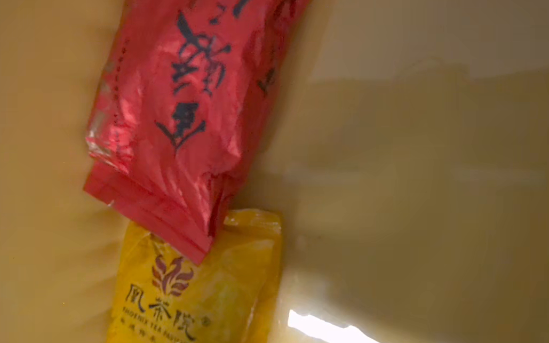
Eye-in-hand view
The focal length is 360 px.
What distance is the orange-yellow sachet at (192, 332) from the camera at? 4.2 inches.
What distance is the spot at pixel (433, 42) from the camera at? 4.2 inches.
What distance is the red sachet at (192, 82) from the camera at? 3.8 inches.
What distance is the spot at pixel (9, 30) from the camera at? 3.4 inches.
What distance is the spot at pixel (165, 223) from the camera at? 4.3 inches.
